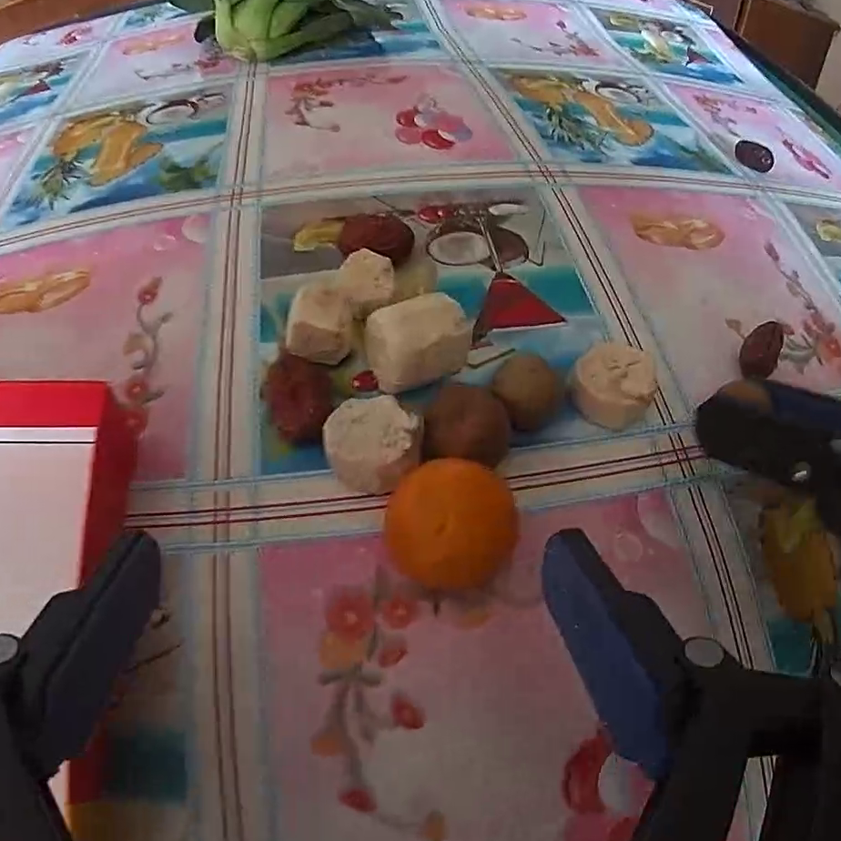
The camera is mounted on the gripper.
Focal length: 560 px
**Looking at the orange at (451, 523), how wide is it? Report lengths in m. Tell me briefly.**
roughly 0.032 m

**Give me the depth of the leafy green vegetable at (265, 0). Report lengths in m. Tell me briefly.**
Close to 0.289 m.

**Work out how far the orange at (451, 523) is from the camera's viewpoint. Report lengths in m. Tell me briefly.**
0.121 m from the camera.

